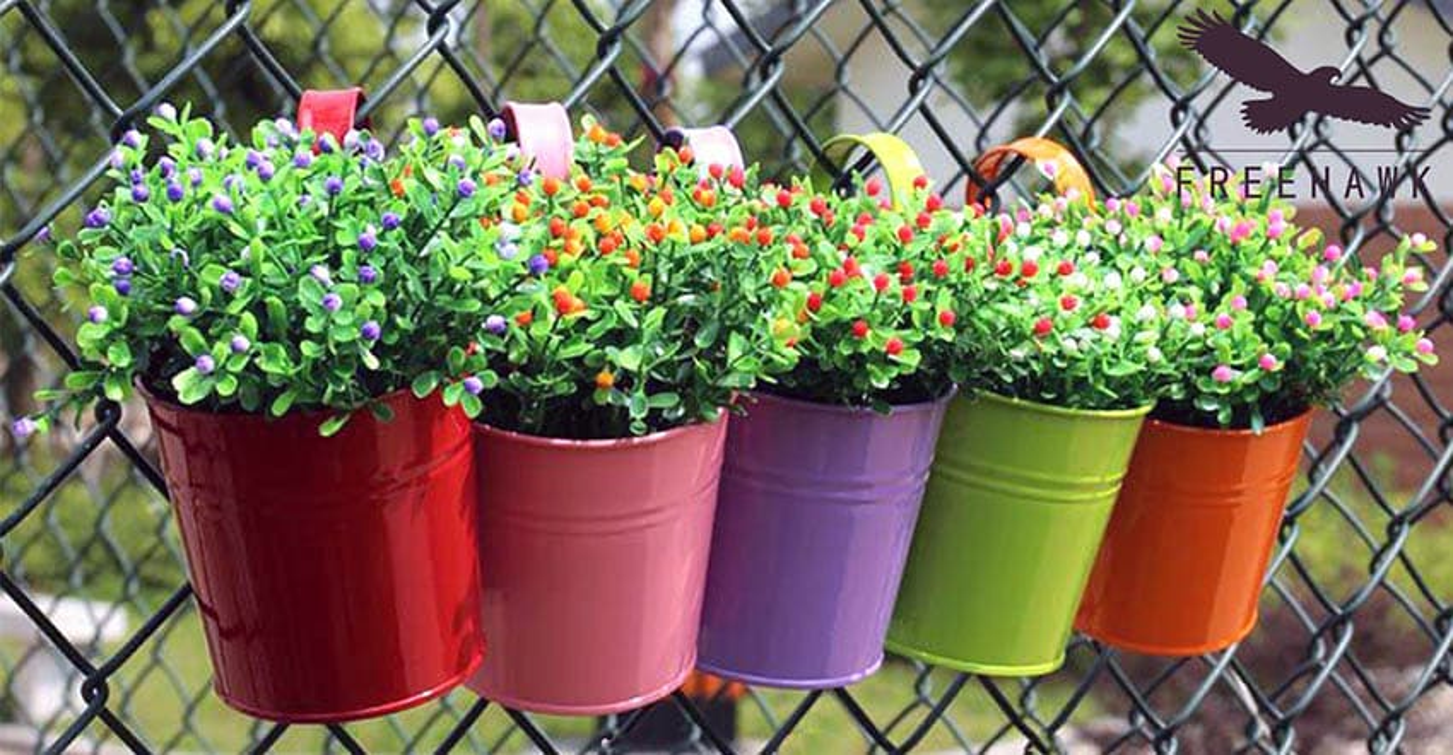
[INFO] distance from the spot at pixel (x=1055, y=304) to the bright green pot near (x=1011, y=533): 100 mm
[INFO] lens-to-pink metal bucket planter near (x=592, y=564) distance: 873 mm
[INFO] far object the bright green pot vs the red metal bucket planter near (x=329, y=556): the bright green pot
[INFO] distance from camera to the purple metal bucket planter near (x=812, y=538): 919 mm
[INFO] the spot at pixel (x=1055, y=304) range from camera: 908 mm
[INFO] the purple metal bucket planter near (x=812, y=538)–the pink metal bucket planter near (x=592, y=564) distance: 91 mm
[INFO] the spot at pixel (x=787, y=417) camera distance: 906 mm
